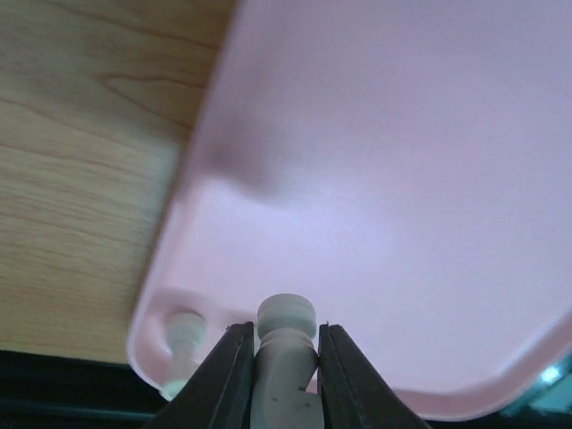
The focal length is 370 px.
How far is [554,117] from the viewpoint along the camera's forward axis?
5.27 inches

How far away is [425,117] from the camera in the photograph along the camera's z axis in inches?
4.94

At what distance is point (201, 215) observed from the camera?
13.1 centimetres

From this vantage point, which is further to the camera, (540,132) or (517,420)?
(517,420)

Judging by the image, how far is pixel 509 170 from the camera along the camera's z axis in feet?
0.471

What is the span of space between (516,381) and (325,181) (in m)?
0.185

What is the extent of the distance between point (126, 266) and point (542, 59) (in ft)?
0.529

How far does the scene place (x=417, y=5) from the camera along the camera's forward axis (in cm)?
10.6

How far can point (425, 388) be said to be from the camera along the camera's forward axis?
22.0 cm

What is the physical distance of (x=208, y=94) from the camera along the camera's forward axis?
0.111 metres

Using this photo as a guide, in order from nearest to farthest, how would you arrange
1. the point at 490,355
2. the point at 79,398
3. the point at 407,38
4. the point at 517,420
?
1. the point at 407,38
2. the point at 79,398
3. the point at 490,355
4. the point at 517,420

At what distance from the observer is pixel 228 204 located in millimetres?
131

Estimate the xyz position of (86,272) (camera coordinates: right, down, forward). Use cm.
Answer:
(-7.4, 2.2, 13.7)

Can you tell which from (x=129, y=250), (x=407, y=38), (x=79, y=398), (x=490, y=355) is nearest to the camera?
(x=407, y=38)

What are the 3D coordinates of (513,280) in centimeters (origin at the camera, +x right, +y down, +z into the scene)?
(11.0, 3.2, 17.9)

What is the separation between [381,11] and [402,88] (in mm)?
24

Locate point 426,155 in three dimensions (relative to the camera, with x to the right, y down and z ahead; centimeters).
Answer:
(5.0, -2.1, 13.3)

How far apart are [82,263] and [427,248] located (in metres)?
0.136

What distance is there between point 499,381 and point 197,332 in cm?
18.8

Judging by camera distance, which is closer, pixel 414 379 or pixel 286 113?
pixel 286 113

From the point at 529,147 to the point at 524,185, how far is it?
0.057 ft

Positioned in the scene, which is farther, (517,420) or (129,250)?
(517,420)

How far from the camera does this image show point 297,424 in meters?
0.082
